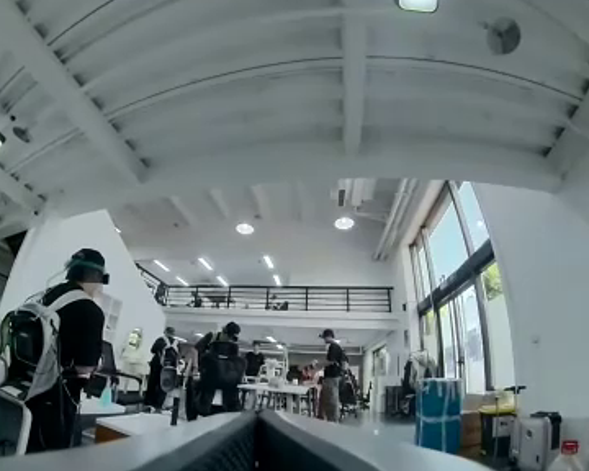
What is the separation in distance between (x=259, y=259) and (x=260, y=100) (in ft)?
15.693

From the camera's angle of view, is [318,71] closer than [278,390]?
Yes

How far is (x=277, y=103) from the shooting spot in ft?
5.788

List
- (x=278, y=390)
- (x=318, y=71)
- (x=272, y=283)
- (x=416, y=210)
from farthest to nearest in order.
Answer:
(x=272, y=283) → (x=416, y=210) → (x=278, y=390) → (x=318, y=71)

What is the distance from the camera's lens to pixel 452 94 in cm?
158.4

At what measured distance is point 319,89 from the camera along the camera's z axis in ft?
5.479

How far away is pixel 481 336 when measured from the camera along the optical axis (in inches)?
123.59

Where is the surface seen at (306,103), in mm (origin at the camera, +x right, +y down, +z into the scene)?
(102, -952, 1770)

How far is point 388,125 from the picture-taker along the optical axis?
1.872 metres

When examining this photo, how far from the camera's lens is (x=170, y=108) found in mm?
1728

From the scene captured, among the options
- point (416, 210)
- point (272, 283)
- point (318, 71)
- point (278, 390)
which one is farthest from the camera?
point (272, 283)

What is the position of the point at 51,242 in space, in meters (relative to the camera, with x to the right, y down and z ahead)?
(-3.011, -0.078, 2.283)

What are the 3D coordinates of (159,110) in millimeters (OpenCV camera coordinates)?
(-996, -1016, 1723)

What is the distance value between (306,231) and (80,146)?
5253 millimetres

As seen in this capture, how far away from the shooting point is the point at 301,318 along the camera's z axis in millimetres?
5749

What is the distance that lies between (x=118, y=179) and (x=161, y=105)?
1.018m

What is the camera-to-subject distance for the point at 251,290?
6106mm

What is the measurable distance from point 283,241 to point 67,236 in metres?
4.738

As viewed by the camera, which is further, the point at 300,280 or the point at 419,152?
the point at 300,280

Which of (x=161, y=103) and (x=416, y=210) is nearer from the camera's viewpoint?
(x=161, y=103)

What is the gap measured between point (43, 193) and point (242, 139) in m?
2.757

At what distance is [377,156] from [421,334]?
480.4 centimetres

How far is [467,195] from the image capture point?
4.001 m
